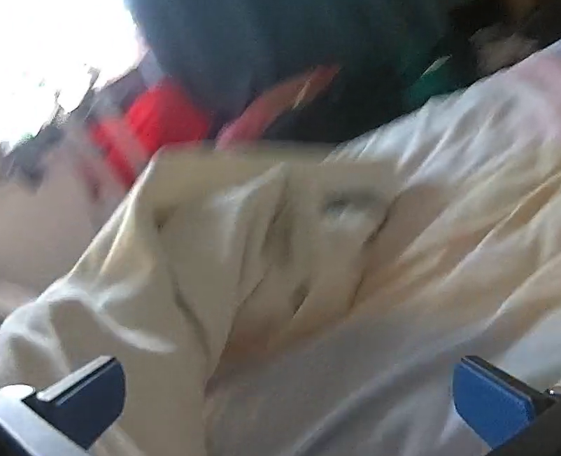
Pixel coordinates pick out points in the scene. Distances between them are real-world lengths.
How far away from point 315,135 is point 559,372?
3.222 feet

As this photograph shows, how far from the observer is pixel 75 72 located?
1.224 metres

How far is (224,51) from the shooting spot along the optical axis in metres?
1.596

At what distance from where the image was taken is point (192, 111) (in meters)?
1.404

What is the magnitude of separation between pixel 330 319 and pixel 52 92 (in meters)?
0.978

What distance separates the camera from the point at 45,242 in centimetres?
184.2

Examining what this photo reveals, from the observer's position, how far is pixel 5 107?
1782 mm

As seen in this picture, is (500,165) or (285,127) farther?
(285,127)

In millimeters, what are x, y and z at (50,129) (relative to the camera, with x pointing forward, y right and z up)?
(1742, -833, 358)

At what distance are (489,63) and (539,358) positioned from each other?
3.999 feet

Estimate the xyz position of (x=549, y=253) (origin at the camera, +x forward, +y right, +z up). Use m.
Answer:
(0.347, 0.198, -0.018)

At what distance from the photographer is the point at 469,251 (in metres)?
0.398

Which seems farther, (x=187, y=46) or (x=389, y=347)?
(x=187, y=46)

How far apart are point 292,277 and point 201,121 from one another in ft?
3.564

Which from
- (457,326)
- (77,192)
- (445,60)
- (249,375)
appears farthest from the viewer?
(77,192)

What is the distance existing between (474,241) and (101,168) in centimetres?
99.6

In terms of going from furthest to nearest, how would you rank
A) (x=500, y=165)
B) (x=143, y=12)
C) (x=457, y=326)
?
(x=143, y=12) → (x=500, y=165) → (x=457, y=326)

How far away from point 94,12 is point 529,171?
66.13 inches

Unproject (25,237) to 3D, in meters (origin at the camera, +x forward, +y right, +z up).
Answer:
(1.833, -0.978, -0.030)

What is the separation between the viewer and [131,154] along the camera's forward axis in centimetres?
136.5

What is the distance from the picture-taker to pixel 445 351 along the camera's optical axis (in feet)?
1.007

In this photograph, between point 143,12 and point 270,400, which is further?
point 143,12

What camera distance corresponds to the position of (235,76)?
5.317ft
